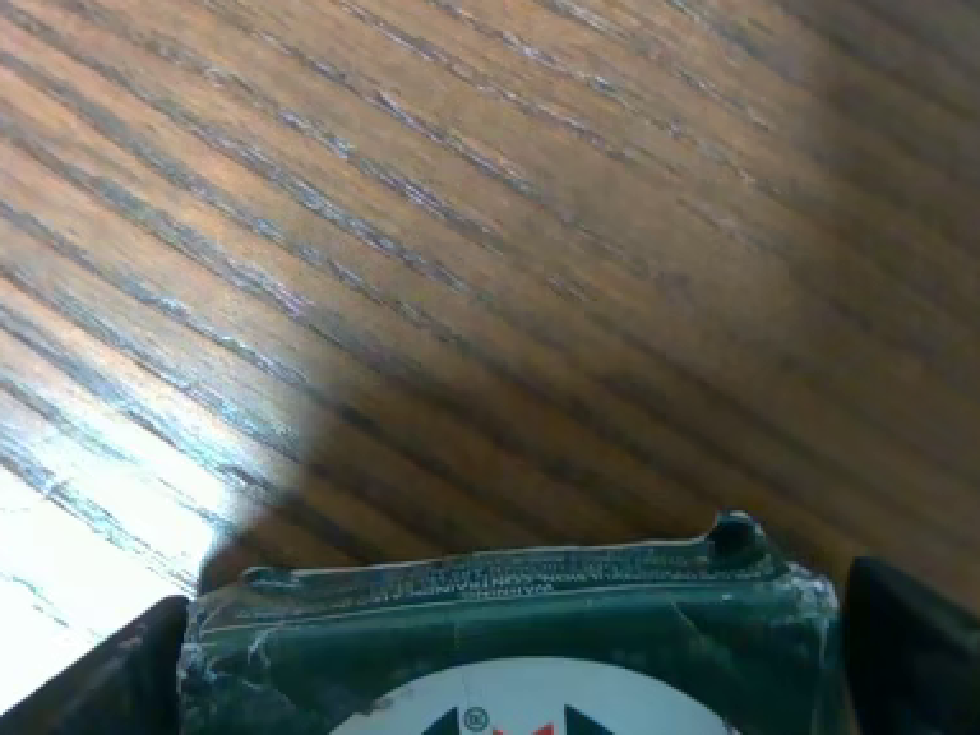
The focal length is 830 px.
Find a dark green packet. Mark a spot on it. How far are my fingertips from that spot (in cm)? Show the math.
Where the fingertips would meet: at (493, 652), depth ≈ 9.5 cm
Dark green packet: at (562, 680), depth ≈ 7.3 cm
Forward = object depth − fingertip depth = 7.3 − 9.5 = -2.2 cm
Right of the fingertips ≈ 0.6 cm
Down from the fingertips ≈ -0.6 cm
Total distance = √(forward² + right² + down²) = √((-2.2)² + 0.6² + (-0.6)²) = 2.4 cm
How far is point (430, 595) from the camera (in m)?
0.078
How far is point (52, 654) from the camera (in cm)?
10.0
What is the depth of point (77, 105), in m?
0.097
